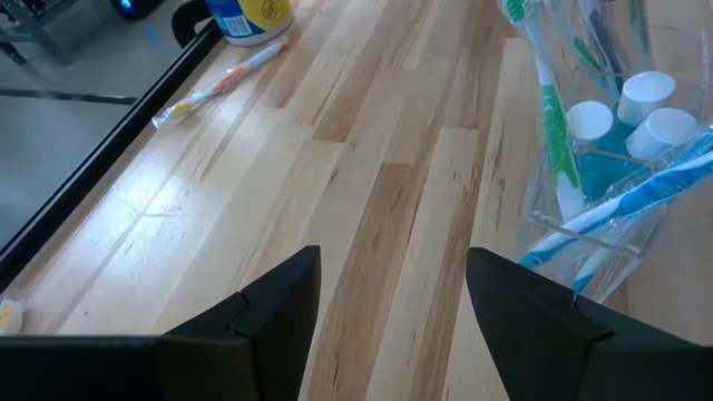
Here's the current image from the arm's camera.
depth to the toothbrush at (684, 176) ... 15.7 centimetres
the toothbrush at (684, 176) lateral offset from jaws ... 13.3 centimetres right
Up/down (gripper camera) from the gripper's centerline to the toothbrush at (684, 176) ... up
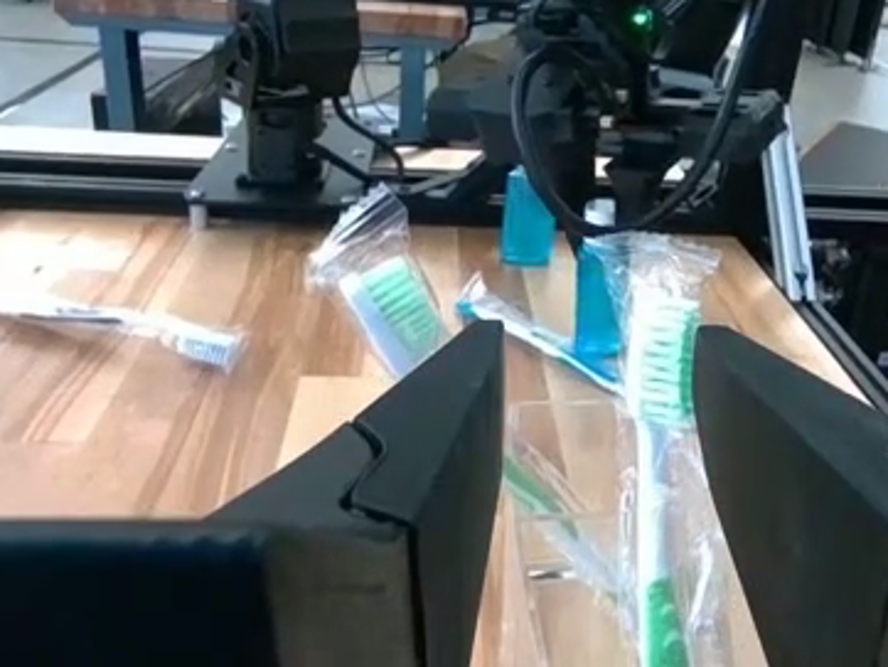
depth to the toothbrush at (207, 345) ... 42.0 centimetres
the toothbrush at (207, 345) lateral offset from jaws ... 18.2 centimetres left
